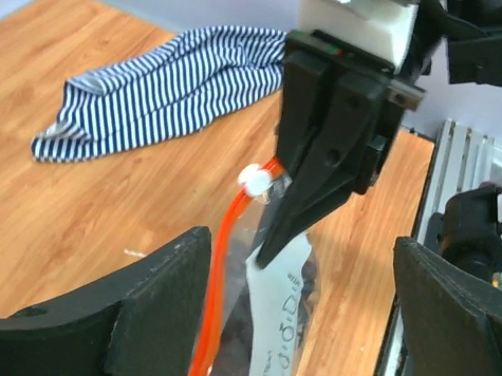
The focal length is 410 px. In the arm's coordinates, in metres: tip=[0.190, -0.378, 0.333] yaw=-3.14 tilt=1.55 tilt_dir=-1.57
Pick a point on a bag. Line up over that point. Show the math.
Bag: pixel (271, 301)
Going straight down, the gripper lands at: (262, 348)
Error right in the image ≈ 0.002 m
Error up in the image ≈ 0.027 m
Image right, in the arm's axes = (cos(yaw), sin(yaw)) = (cos(-3.14), sin(-3.14)) = (-1.000, -0.002)
Image up, in the arm's axes = (-sin(yaw), cos(yaw)) = (0.002, -1.000)
Move = error right × image right + error up × image up = 0.002 × (-1.000, -0.002) + 0.027 × (0.002, -1.000) = (-0.002, -0.027) m
New position = tip + move = (0.190, -0.378) + (-0.002, -0.027) = (0.188, -0.405) m
Distance to move = √((-0.002)² + (-0.027)²) = 0.027 m
Already lined up (within 0.02 m)? 0.027 ≥ 0.02, so no
